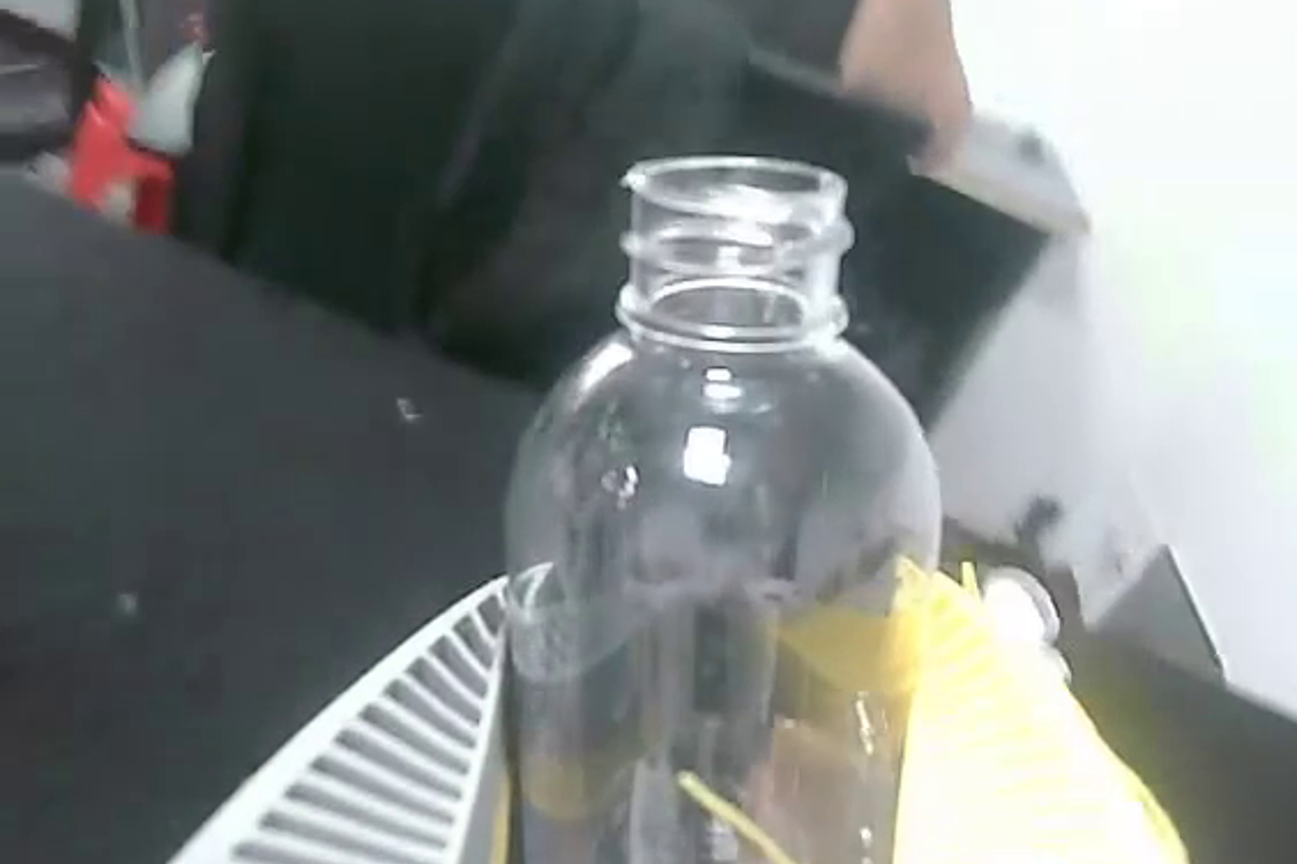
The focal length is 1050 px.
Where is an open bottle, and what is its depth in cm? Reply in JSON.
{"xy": [715, 457], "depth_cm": 9.2}
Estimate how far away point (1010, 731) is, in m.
0.098
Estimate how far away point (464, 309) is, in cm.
68.2
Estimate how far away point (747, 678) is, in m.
0.094
